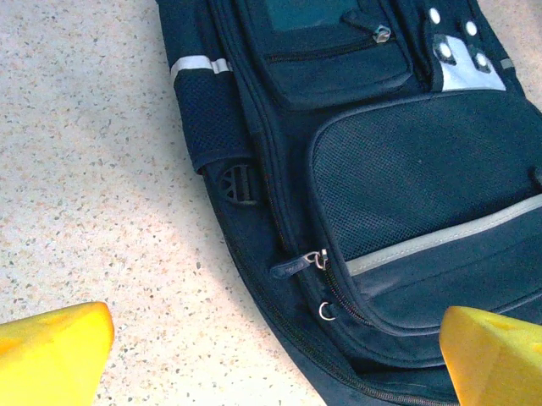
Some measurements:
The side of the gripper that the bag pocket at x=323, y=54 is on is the right.
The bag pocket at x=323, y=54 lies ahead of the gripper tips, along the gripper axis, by 207 mm.
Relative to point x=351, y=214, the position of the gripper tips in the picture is lower.
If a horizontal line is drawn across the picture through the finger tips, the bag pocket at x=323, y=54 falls above it.
